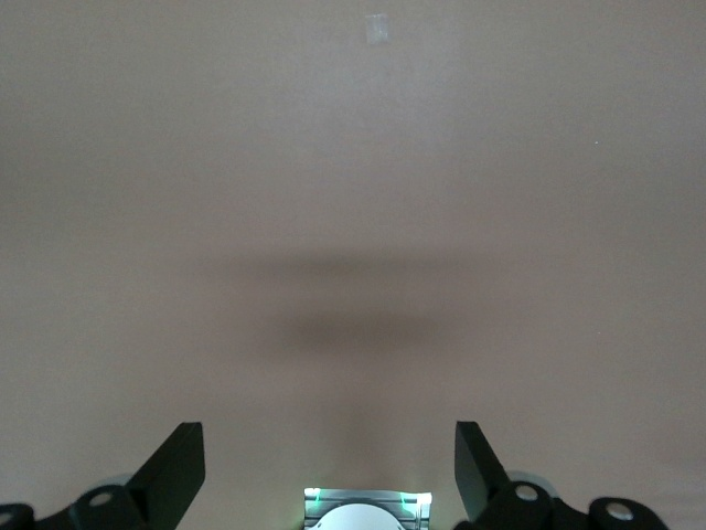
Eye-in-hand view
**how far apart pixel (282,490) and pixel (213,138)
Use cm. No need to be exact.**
52 centimeters

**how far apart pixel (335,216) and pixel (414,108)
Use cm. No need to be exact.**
16 centimeters

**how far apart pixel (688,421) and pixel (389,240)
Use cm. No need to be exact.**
51 centimeters

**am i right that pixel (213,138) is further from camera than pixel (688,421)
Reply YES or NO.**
NO

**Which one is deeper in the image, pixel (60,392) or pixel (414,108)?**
Pixel (60,392)

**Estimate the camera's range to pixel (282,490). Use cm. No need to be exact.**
66 centimeters

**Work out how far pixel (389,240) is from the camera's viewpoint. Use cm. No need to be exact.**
54 centimeters

